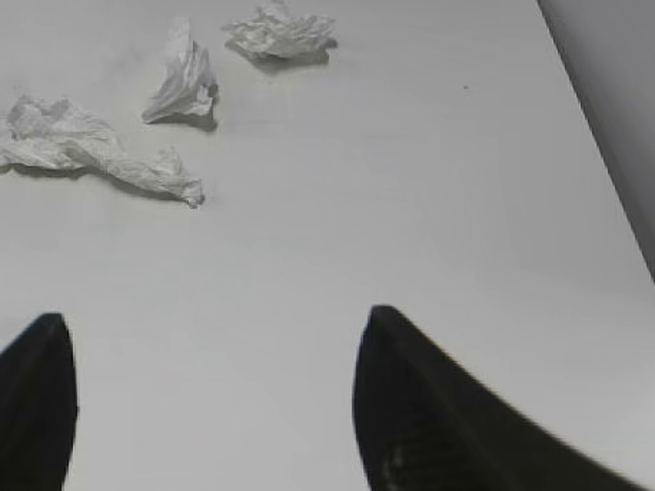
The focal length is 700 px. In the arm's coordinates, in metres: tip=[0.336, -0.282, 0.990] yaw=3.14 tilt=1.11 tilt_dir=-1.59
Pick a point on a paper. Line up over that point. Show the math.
Paper: at (188, 89)
Spot straight below the gripper: below the image
Offset right in the image: about -0.006 m
Offset up in the image: about 0.295 m
Image right, in the arm's axes = (cos(yaw), sin(yaw)) = (cos(3.14), sin(3.14)) = (-1.000, 0.002)
Image up, in the arm's axes = (-sin(yaw), cos(yaw)) = (-0.002, -1.000)
Move = offset right * image right + offset up * image up = -0.006 * (-1.000, 0.002) + 0.295 * (-0.002, -1.000) = (0.005, -0.295) m
Target = tip + move = (0.336, -0.282) + (0.005, -0.295) = (0.341, -0.577) m
Distance to move = sqrt(0.005^2 + (-0.295)^2) = 0.295 m
Lined up before the move (within 0.02 m)? 0.295 >= 0.02, so no
